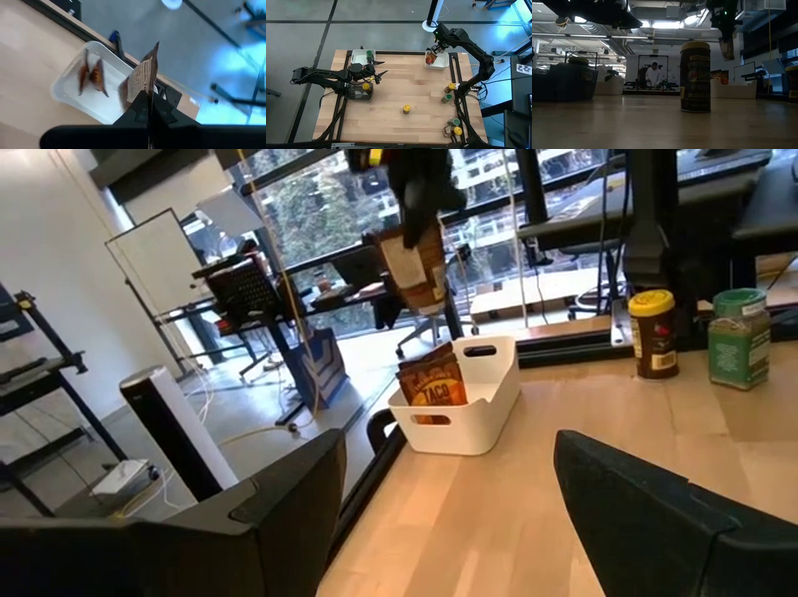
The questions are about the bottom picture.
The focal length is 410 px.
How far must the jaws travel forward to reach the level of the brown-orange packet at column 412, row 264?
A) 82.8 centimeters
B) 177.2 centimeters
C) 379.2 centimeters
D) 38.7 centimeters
D)
